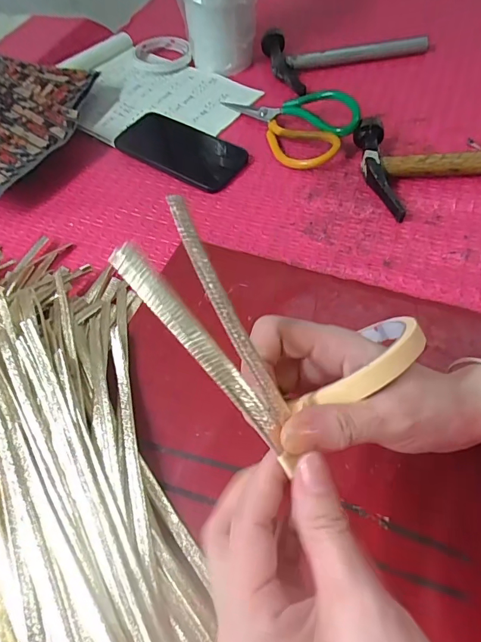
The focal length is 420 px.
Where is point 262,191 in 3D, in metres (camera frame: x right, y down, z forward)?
(0.025, -0.146, 0.478)

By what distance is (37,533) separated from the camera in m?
0.252

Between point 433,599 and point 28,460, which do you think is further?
point 28,460

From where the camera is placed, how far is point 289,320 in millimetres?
193

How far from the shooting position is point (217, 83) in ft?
1.972

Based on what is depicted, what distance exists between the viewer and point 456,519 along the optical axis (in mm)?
261

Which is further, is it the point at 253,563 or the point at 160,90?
the point at 160,90

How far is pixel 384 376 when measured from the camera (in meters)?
0.181

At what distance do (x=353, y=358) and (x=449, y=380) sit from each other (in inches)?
2.18

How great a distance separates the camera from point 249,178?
494mm

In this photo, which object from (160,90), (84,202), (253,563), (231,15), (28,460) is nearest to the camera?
(253,563)

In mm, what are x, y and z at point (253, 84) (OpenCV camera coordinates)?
(18, -331, 593)

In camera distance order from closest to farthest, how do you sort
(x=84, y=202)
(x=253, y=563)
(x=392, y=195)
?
1. (x=253, y=563)
2. (x=392, y=195)
3. (x=84, y=202)

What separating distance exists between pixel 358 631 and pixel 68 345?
283 mm

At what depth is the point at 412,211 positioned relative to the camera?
1.437 ft

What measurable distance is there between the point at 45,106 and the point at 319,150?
0.345 m

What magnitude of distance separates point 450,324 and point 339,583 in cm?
27.8

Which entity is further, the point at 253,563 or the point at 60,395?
the point at 60,395

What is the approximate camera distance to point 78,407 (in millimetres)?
304

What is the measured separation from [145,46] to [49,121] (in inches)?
9.70

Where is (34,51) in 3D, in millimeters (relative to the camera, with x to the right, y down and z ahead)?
(-331, -433, 681)

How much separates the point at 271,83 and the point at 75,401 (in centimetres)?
50.7

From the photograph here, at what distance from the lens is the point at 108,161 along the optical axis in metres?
0.534
